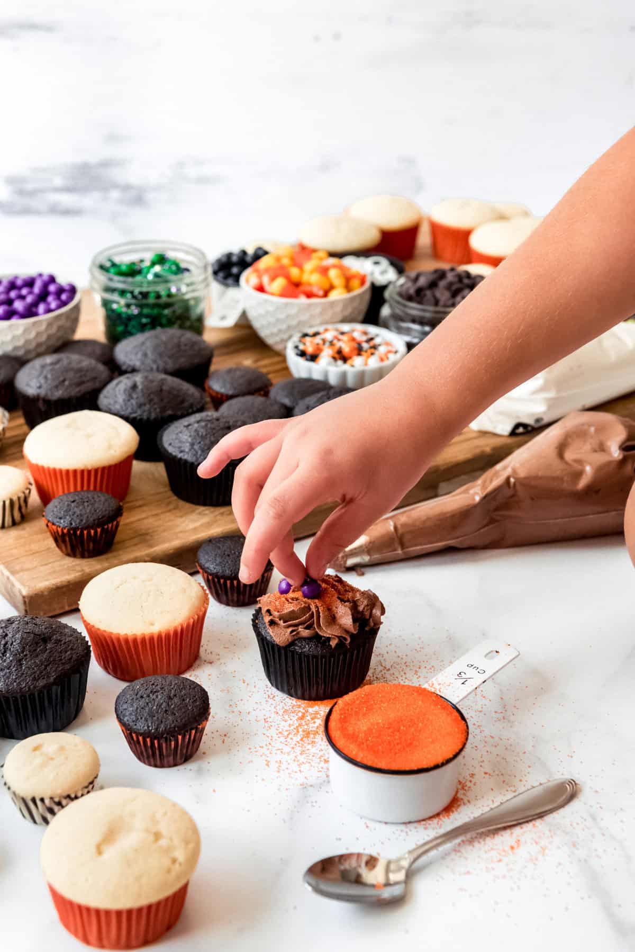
how about the chocolate cupcake at 317,637, is it farther than 500 millimeters from the camera Yes
Estimate depth: the orange cupcake liner at 148,648. Use a full sentence. The estimated depth of the orange cupcake liner at 148,648 from the camera is 819 millimeters.
What's the range from the camera to the stainless steel spoon at 395,871? Use a full sentence. The range from the camera to the stainless steel spoon at 395,871 is 707 millimeters.
Can you tell how far the white measuring cup is from the camera? Use a full sentence. The white measuring cup lies at roughly 731 millimeters from the camera.
Is the vanilla cupcake at 144,620 at less than 2000 millimeters from the camera? Yes
